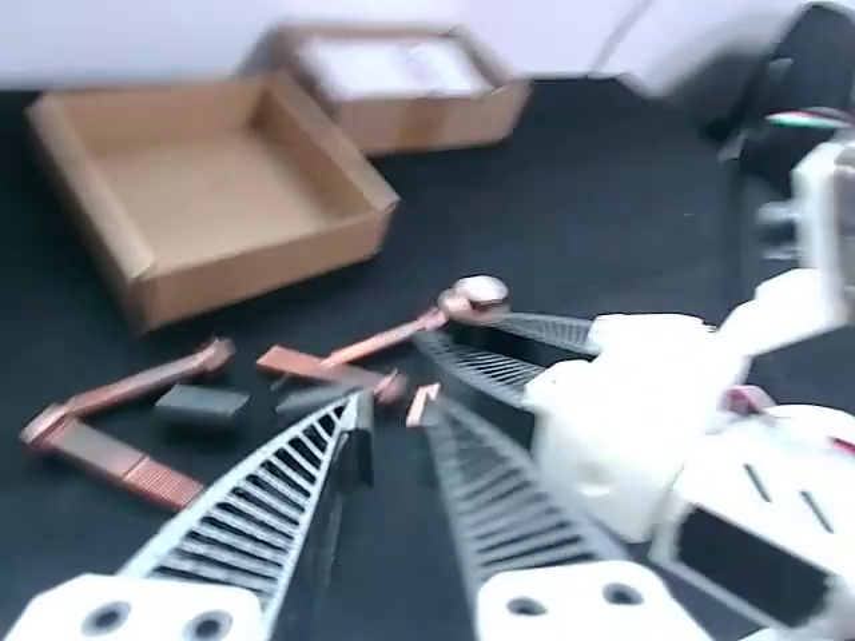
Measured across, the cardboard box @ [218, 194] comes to 167mm.
